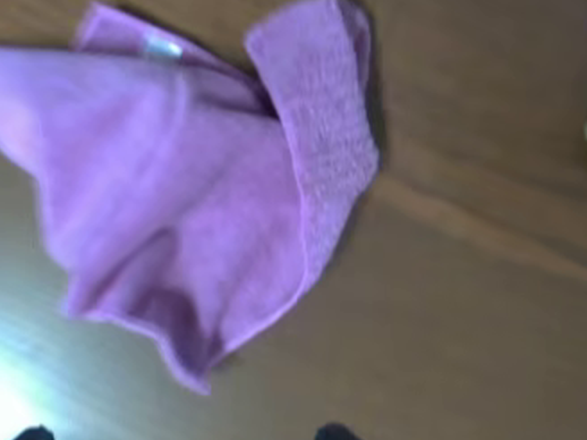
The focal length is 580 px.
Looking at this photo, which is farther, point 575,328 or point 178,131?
point 575,328

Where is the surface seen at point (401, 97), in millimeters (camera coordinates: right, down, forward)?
(59, -69, 351)

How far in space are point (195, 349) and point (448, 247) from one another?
153 millimetres

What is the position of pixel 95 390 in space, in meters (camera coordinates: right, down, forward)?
(-0.115, 0.100, 0.321)

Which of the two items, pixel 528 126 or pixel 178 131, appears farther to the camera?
pixel 528 126

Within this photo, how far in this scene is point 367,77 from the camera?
0.344m

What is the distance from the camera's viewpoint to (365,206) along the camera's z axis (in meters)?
0.345

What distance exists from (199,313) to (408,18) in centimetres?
20.6

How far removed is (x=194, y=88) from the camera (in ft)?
1.092

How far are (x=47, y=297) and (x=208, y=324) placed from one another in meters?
0.097

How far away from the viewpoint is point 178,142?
12.92 inches

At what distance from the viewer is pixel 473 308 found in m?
0.349

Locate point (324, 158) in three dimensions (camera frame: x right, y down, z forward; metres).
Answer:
(0.016, -0.034, 0.332)

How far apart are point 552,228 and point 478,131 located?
67 millimetres

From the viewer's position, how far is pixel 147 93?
12.91 inches

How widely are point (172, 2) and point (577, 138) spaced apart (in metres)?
0.240

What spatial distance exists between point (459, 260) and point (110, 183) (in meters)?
0.202

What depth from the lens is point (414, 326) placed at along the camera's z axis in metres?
0.344

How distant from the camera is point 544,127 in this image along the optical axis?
1.178 feet

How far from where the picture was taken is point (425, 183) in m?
0.350
